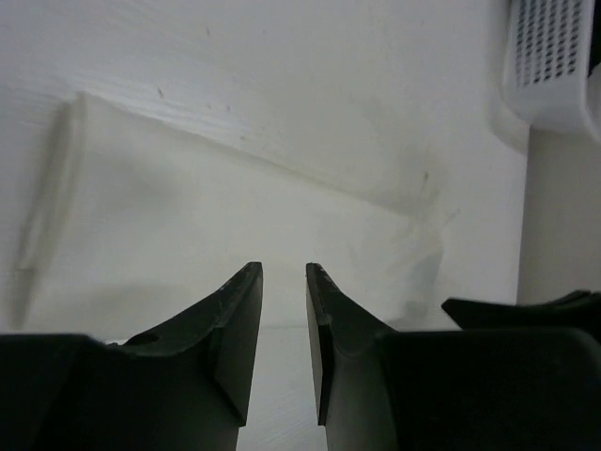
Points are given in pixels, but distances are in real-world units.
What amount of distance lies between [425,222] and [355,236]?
130 millimetres

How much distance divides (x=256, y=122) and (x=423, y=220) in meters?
0.24

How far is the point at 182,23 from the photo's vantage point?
204 mm

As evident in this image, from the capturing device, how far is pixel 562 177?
0.66 m

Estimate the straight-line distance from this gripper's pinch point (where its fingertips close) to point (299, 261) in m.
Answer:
0.13

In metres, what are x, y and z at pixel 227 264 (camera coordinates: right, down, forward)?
(-0.042, 0.021, 0.234)

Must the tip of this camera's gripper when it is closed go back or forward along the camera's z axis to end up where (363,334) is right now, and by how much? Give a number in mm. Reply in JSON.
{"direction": "back", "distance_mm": 74}

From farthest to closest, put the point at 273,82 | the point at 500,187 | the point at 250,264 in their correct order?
the point at 500,187, the point at 273,82, the point at 250,264

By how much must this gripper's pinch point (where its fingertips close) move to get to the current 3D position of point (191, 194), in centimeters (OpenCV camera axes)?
(-5.5, -3.8, 6.4)

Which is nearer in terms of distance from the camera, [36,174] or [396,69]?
[36,174]

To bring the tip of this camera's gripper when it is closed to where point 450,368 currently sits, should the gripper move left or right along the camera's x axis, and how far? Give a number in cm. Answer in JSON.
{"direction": "right", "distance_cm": 1.8}

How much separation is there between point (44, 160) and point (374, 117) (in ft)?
0.85

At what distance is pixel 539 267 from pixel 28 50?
0.79 meters

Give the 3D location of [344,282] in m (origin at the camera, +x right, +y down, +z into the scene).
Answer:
(0.044, 0.045, 0.318)

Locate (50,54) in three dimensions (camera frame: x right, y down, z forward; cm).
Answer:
(-10.9, -7.9, 16.3)

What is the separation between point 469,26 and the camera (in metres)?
0.46

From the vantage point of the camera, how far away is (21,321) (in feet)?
0.53

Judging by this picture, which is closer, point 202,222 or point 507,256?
point 202,222

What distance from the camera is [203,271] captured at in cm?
22.3

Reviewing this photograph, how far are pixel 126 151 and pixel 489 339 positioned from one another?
19.3cm

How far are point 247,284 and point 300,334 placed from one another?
7.07 inches

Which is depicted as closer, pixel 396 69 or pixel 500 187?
pixel 396 69

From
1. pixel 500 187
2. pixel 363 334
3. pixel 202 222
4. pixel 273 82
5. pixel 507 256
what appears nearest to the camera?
pixel 363 334

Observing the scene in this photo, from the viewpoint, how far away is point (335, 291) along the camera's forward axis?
108mm

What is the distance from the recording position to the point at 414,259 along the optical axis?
0.40 metres

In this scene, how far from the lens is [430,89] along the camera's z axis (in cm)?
40.0

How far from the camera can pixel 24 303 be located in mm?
162
